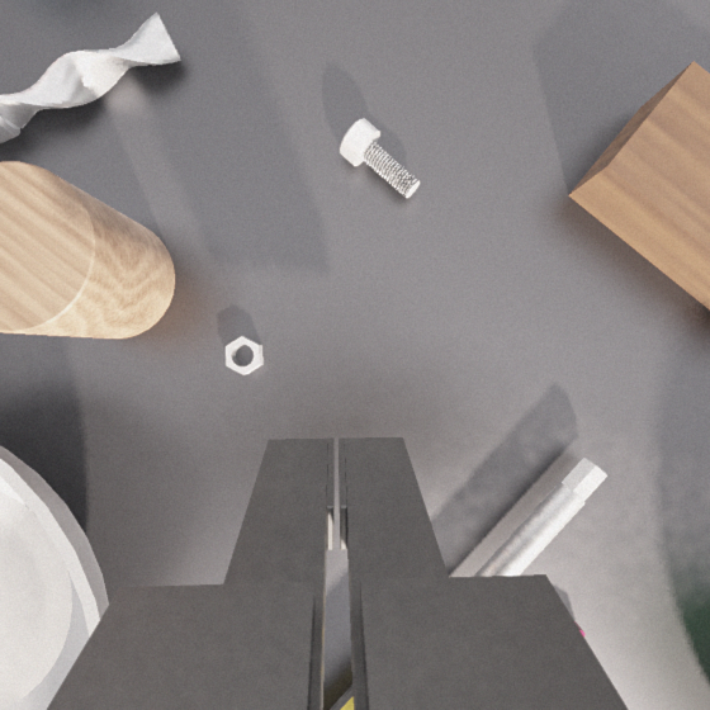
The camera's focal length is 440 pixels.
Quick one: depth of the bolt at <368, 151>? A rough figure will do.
12 centimeters.
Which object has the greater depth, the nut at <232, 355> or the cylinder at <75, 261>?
The nut.
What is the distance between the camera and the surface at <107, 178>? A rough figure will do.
13 centimeters.
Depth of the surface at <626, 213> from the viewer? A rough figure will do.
12 centimeters.
